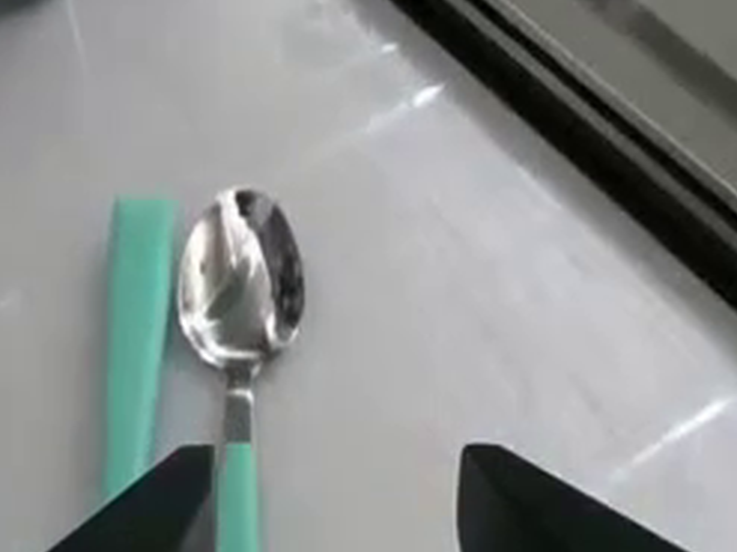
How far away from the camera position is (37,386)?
0.27m

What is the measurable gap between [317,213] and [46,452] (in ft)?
0.39

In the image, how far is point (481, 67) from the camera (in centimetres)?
37.1

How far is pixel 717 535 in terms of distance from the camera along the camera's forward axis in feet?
0.92

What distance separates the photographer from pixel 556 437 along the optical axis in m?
0.29

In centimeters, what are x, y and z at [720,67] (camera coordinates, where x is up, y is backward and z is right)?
(35.2, -174.2, 59.1)

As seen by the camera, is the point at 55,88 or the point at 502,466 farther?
the point at 55,88

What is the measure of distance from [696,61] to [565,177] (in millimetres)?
1505

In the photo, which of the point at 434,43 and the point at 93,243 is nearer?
the point at 93,243

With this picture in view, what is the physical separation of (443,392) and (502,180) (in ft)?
0.29

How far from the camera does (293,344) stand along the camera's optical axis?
29.5 centimetres

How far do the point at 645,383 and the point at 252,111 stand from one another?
161 mm

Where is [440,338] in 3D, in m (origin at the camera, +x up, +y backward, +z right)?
(-0.020, -0.305, 0.021)

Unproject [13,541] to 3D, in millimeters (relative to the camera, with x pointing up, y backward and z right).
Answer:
(-70, -246, -94)

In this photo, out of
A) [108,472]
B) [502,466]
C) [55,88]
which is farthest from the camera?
[55,88]

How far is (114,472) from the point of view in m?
0.25

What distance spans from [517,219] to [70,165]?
0.15 meters

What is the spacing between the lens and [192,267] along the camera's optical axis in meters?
0.30

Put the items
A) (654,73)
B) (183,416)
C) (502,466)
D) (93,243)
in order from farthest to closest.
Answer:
(654,73), (93,243), (183,416), (502,466)

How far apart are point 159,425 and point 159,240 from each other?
5.8 centimetres

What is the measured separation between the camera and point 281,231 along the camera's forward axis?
12.18 inches

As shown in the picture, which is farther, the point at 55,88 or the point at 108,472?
the point at 55,88

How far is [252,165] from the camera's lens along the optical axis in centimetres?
33.5
